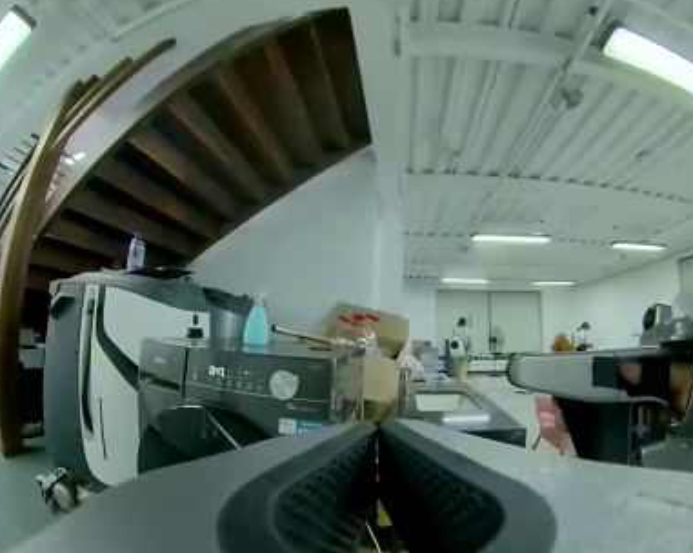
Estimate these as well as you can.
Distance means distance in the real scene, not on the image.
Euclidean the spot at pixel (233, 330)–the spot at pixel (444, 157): 8 feet
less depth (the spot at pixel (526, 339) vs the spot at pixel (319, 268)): the spot at pixel (319, 268)
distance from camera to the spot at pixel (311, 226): 7 feet
